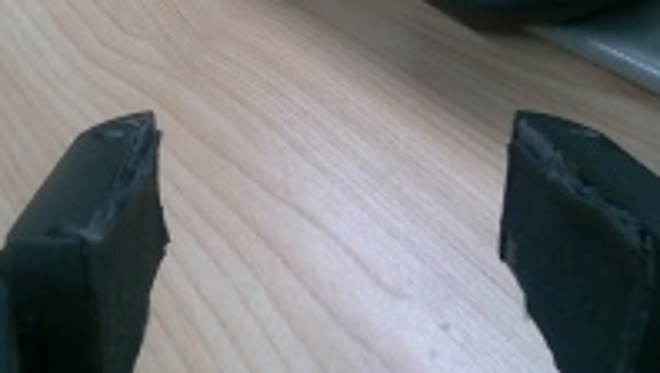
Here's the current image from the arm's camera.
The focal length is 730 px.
Which sits further from the lens, the surface at column 55, row 368 or the surface at column 325, row 368?
Answer:
The surface at column 325, row 368
Which sits further from the lens, the surface at column 388, row 161 or the surface at column 68, row 121?
Answer:
The surface at column 68, row 121
Which sits further from the lens, the surface at column 465, row 331 or the surface at column 628, row 41?
Answer:
The surface at column 628, row 41
Give me the range from the camera to the surface at column 275, row 128.
Answer:
23.9 centimetres
